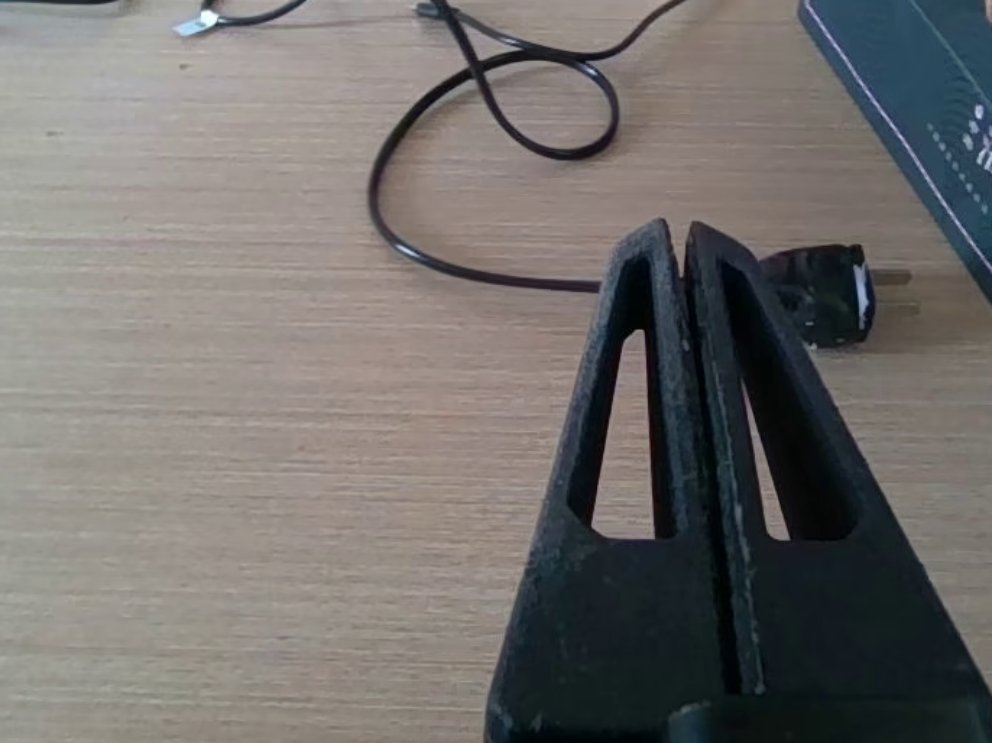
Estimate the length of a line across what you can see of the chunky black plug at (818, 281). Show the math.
Physical size ≈ 3.2 cm
Endpoints: (811, 245), (832, 348)
Apparent size = √((832 − 811)² + (348 − 245)²) = 105 px
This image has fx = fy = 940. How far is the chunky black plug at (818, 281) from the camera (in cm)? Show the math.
Distance from the camera = focal length × physical size / apparent size = 940 × 3.2 / 105 = 28.6 cm
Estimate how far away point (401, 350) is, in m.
0.289
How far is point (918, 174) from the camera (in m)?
0.327
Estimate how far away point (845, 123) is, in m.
0.362
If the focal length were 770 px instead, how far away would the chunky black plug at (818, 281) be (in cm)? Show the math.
Distance from the camera = focal length × physical size / apparent size = 770 × 3.2 / 105 = 23.5 cm
